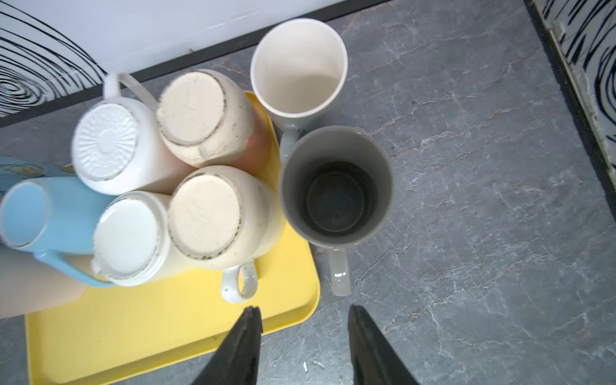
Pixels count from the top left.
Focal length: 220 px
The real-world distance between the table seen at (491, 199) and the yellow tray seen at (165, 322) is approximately 15.7 in.
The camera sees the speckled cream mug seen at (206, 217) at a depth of 7.0 in.
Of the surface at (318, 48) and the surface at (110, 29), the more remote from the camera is the surface at (110, 29).
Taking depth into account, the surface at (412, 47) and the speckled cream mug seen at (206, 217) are 11.8 in apart.
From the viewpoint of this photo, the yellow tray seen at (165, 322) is 10.6 in away.
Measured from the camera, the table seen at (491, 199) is 9.5 in away.
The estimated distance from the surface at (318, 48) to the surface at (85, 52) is 14.3 in.
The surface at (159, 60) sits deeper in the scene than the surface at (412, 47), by 2.6 in.
